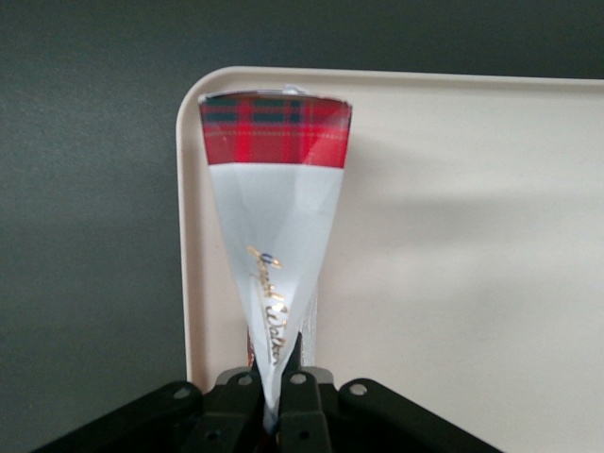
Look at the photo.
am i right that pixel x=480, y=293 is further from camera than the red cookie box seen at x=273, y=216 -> Yes.
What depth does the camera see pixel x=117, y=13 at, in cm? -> About 19.5 cm from the camera.
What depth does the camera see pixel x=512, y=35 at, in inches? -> It's 8.4 in away.
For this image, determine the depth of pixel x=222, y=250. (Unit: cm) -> The depth is 21.9 cm.
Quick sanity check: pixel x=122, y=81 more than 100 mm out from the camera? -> Yes.
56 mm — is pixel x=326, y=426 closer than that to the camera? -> No.
